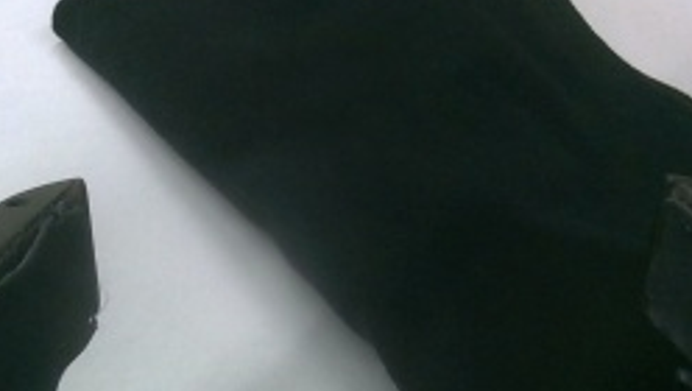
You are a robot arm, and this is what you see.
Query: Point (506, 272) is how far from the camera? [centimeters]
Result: roughly 16.9 cm
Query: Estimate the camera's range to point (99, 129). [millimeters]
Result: roughly 196 mm
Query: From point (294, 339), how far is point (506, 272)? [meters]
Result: roughly 0.060 m
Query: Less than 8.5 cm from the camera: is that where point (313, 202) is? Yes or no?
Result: no
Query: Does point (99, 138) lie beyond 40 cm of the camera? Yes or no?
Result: no
